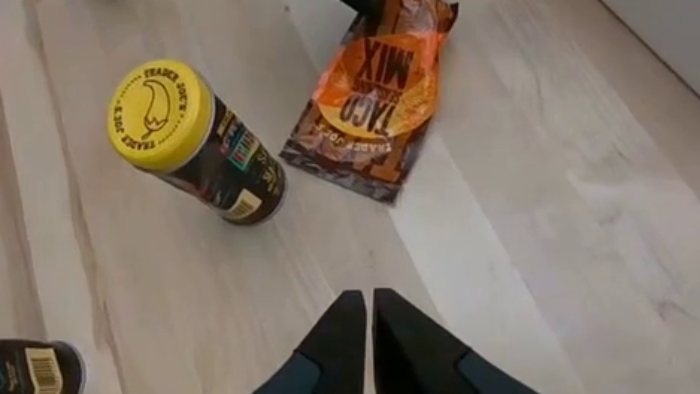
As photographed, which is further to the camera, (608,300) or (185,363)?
(185,363)

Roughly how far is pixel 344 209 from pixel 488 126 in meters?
0.095

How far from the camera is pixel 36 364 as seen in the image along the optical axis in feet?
0.833

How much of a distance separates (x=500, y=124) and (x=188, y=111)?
0.174 m

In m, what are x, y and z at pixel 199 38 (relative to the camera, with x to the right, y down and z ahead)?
(-0.110, -0.115, 0.350)

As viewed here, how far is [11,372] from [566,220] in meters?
0.301

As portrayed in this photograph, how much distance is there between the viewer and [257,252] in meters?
0.286

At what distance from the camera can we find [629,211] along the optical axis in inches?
9.95

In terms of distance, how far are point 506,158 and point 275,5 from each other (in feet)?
0.634

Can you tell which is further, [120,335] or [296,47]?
[296,47]

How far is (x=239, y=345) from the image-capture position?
0.884 ft

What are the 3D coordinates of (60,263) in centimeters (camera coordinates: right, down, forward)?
(-19.7, 4.5, 31.3)

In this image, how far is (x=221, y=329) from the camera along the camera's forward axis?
0.275 meters

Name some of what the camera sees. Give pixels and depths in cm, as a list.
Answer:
- packet [375,88]: 29.7 cm

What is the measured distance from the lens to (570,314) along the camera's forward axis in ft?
0.794

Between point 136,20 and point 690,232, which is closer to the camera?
point 690,232

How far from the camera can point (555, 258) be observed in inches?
9.92

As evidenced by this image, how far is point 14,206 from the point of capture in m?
0.337
